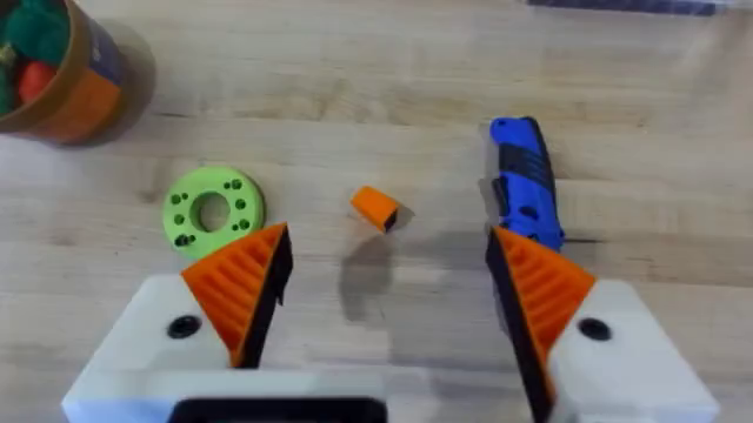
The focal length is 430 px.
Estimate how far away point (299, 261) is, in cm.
40.7
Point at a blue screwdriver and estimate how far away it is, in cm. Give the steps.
Position in the image: (525, 182)
Opposite edges: (493, 190), (554, 180)
Apparent span = sqrt((554 - 493)**2 + (190 - 180)**2) = 62 px
Real span ~ 5.3 cm
Depth = focal length * real span / apparent span = 430 * 5.3 / 62 = 36.8 cm
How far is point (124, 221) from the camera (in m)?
0.42
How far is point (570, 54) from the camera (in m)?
0.43
